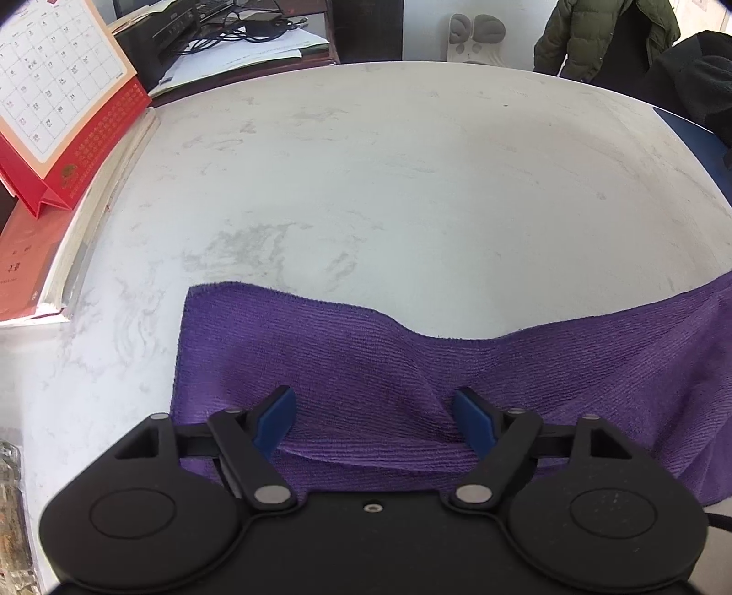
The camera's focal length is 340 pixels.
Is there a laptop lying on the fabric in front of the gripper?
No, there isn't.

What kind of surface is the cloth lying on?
A pale, marble-patterned tabletop

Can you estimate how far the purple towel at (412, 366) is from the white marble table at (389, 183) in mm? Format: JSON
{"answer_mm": 131}

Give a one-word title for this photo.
Tabletop

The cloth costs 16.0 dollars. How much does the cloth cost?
The cloth costs 16.0 dollars.

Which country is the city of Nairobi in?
Kenya

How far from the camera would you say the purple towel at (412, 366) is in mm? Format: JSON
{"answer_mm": 154}

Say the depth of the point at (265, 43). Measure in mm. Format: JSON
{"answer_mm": 410}

